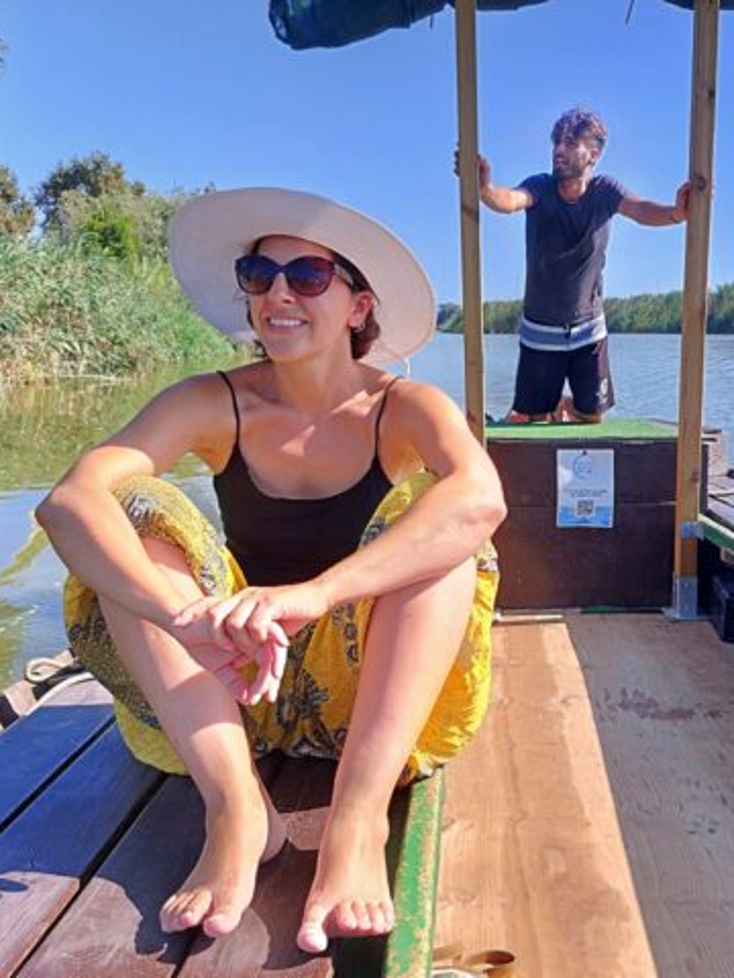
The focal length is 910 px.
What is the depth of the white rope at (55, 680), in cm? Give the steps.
Edge pixels: (33, 702), (89, 674)
True size ≈ 17.5 cm
Apparent size = √((89 - 33)² + (702 - 674)²) = 63 px
Distance = focal length · true size / apparent size = 910 · 17.5 / 63 = 252.8 cm
